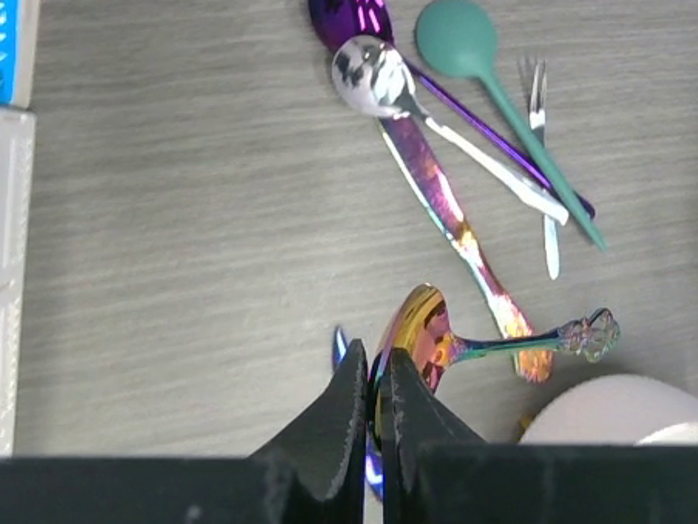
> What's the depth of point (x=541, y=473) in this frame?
That's 32 millimetres.
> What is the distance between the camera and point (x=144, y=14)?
Roughly 310 millimetres from the viewpoint.
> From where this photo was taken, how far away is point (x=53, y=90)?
It's 310 millimetres away.
